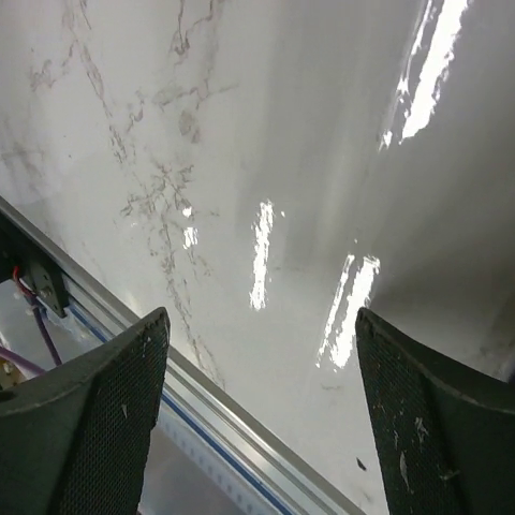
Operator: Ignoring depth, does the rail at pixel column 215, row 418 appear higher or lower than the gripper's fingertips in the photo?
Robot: Lower.
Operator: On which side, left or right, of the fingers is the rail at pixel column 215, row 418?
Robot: Left.
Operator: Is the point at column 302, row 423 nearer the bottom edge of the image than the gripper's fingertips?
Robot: Yes.
